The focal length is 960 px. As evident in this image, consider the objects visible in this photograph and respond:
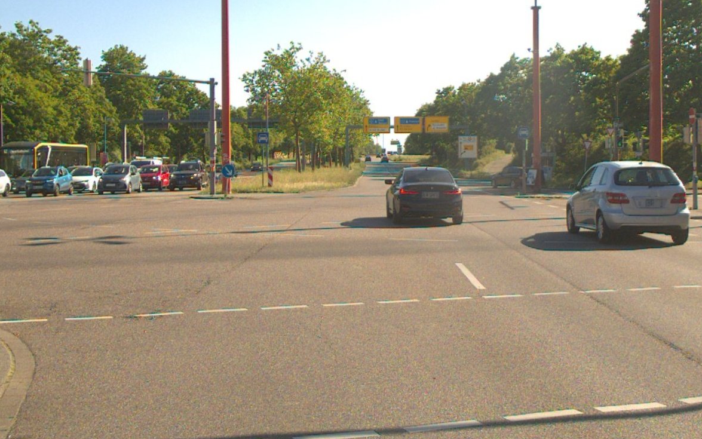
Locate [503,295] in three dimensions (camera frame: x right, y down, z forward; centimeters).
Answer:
(187, 88, 1181)

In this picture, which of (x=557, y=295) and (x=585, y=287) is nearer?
(x=557, y=295)

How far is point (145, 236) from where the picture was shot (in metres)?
20.4

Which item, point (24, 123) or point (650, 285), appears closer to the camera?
point (650, 285)

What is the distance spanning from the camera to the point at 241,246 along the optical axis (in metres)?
18.3

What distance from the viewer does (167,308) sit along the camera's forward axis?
1063 cm

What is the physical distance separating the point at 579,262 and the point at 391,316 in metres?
6.32

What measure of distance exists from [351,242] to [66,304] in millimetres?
8672

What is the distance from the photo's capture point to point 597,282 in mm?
13042

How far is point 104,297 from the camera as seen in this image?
1164cm

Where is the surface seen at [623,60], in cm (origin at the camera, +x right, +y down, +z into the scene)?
(1927, -1070, 6733)

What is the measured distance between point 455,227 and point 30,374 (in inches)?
676

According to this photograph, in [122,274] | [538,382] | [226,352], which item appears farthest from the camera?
[122,274]

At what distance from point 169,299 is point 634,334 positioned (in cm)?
530

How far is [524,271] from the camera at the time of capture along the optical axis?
14.4 metres

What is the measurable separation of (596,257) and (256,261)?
578 centimetres

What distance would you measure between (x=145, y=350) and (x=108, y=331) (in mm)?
1050

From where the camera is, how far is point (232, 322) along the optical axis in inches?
384

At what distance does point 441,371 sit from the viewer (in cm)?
753

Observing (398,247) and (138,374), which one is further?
(398,247)

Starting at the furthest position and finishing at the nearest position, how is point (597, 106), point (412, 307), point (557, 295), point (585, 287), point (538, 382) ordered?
point (597, 106), point (585, 287), point (557, 295), point (412, 307), point (538, 382)

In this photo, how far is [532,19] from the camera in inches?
2139

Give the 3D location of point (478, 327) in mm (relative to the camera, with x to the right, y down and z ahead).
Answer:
(1255, 1009, 9505)
